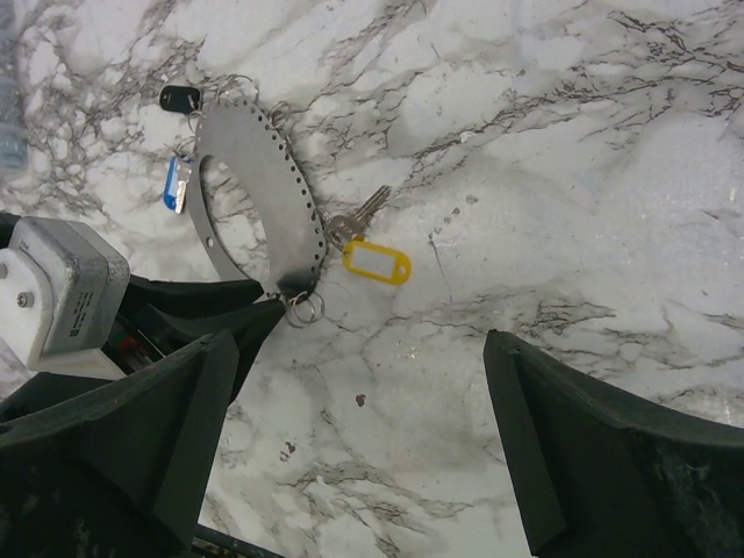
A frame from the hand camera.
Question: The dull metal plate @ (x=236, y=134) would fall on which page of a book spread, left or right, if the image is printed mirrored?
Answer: right

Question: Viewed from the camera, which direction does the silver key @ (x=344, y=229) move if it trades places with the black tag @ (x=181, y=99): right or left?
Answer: left

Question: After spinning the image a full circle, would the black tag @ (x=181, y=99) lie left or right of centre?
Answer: left

